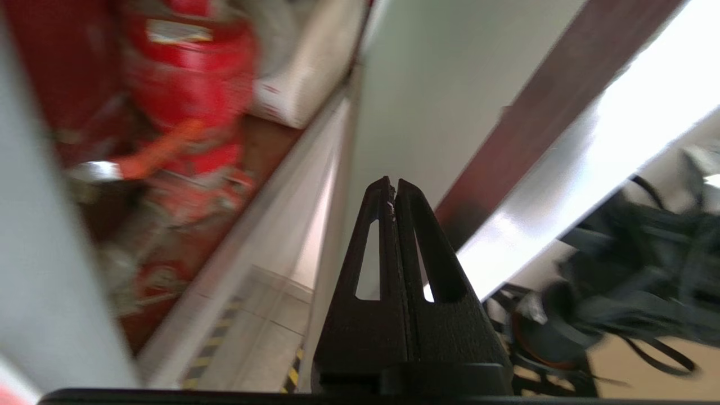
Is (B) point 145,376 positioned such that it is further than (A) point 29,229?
Yes

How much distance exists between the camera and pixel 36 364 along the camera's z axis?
0.154 m

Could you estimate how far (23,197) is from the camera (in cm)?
11.3

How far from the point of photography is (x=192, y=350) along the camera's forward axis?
352mm

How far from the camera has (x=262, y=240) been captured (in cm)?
45.8

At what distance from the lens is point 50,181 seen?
0.120 meters

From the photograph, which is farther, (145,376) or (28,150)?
(145,376)

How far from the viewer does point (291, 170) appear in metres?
0.496

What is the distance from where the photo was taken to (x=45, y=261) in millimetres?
133

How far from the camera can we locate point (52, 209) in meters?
0.125

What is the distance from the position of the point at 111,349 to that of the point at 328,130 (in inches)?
19.57

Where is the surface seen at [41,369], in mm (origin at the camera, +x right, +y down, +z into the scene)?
(-140, 71, 158)

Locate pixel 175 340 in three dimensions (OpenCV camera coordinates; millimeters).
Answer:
(-159, 113, 309)

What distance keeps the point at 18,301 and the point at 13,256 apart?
21 millimetres

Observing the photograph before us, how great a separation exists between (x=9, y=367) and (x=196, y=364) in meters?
0.258

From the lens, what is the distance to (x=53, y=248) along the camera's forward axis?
133 millimetres

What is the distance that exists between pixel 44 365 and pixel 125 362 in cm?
7.6

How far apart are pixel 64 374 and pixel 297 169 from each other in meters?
0.372

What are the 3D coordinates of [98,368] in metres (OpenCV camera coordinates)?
(-0.146, 0.088, 0.199)

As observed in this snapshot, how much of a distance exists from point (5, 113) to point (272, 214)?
0.363 m
